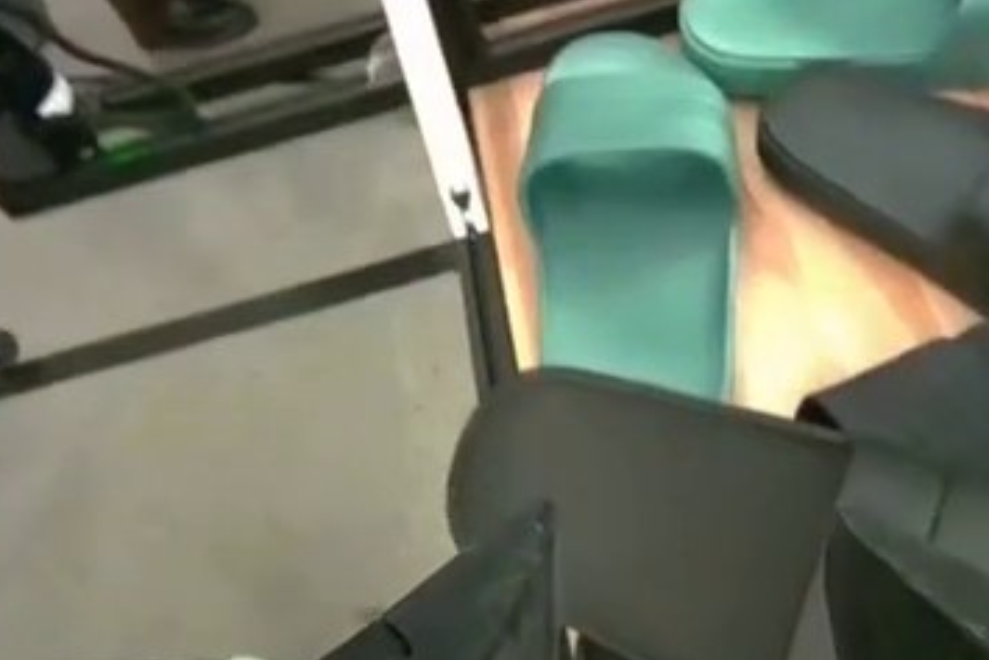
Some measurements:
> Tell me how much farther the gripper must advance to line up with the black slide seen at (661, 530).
Roughly 15.8 centimeters ahead of the tips.
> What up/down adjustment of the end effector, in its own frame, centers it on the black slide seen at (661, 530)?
It's 8.9 centimeters down.
